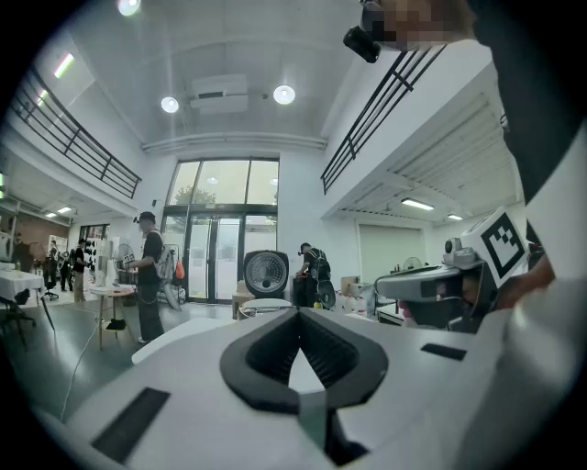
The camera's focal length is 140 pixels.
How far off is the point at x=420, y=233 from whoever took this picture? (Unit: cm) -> It's roughly 451.2 centimeters from the lens.
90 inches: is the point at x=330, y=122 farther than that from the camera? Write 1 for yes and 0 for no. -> 1
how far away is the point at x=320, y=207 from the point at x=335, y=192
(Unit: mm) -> roughly 890 millimeters
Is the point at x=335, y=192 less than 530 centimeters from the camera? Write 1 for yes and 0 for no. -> 1
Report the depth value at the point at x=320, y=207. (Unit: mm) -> Roughly 3892 millimeters.
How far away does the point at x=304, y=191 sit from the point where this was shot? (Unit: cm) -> Its depth is about 391.5 centimeters.
